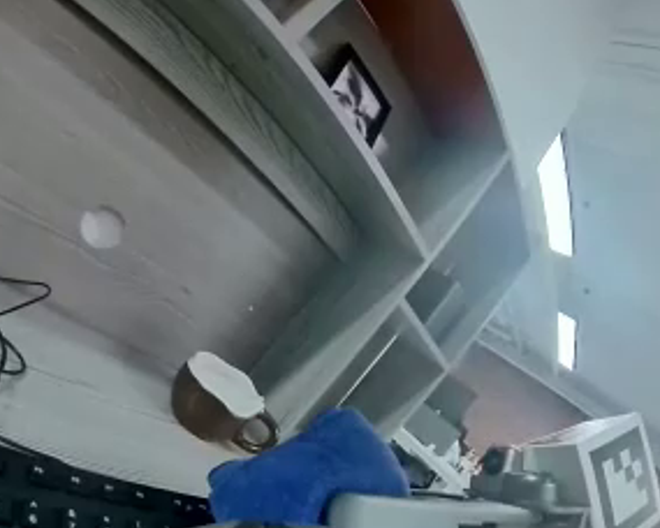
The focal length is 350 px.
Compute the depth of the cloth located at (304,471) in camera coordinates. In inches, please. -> Estimated at 6.1 in.
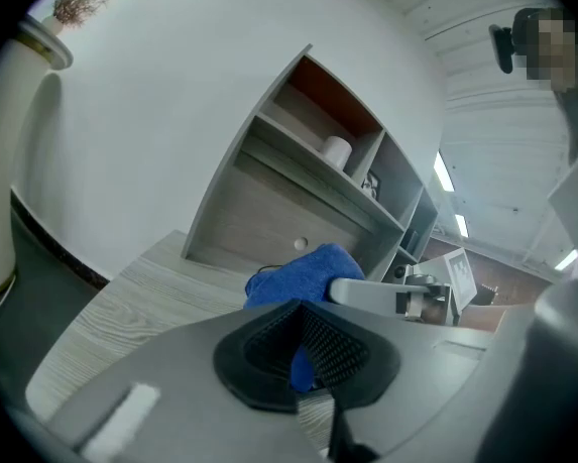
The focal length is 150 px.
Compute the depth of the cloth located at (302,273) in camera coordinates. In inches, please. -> Estimated at 5.6 in.
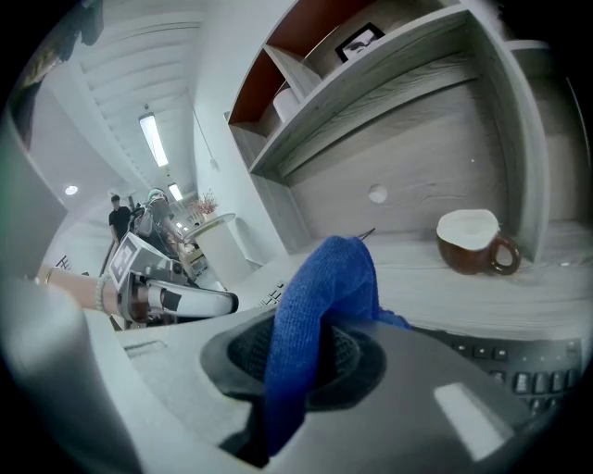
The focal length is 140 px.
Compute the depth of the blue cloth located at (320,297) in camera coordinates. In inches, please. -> Estimated at 3.2 in.
